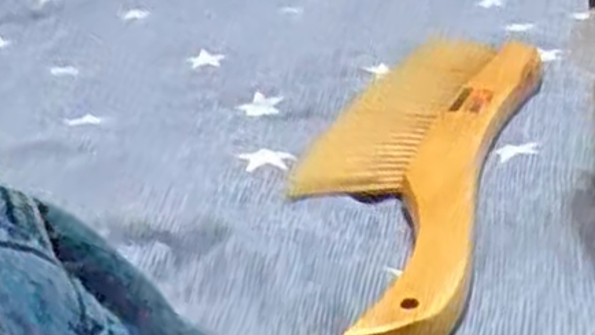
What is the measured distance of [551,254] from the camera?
454 millimetres

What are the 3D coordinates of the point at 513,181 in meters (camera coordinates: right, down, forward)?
(0.120, 0.008, 0.523)

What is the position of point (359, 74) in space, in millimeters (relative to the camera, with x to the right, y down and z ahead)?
(46, -68, 699)

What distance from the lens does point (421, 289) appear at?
0.410 metres

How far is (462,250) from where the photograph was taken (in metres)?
0.434

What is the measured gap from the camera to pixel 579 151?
1.799 feet

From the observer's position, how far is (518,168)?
0.539 m

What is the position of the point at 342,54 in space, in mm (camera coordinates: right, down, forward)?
(35, -88, 745)

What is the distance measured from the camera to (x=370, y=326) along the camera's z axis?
1.270ft

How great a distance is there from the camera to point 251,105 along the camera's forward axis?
0.678 metres

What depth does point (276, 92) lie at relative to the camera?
707 mm

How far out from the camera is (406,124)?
0.579 meters
